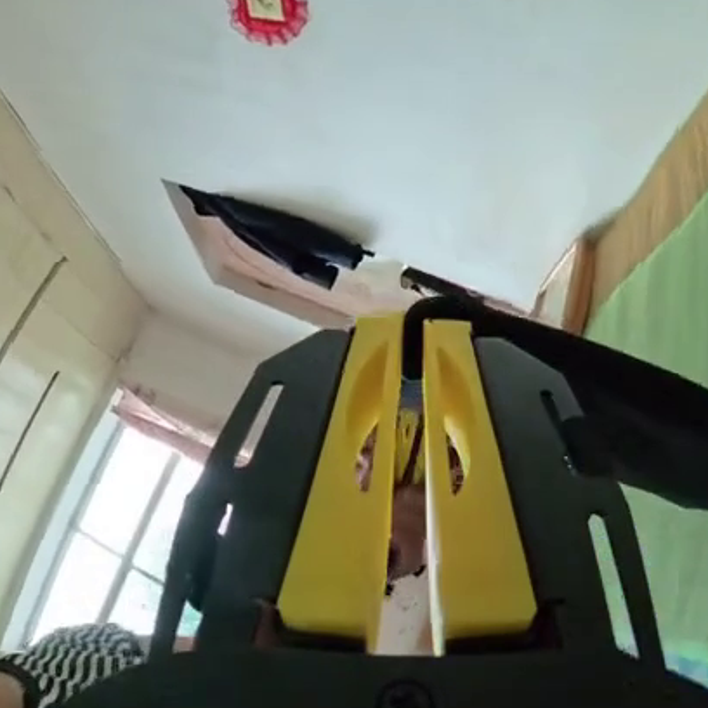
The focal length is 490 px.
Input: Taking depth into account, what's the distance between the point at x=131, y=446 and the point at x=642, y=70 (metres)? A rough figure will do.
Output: 5.61
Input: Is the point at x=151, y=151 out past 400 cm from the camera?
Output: No.
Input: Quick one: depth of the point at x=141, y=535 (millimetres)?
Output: 4953
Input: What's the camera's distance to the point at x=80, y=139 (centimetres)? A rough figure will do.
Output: 276
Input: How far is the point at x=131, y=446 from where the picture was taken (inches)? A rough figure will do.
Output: 206
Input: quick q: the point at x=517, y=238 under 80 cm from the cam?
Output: No.
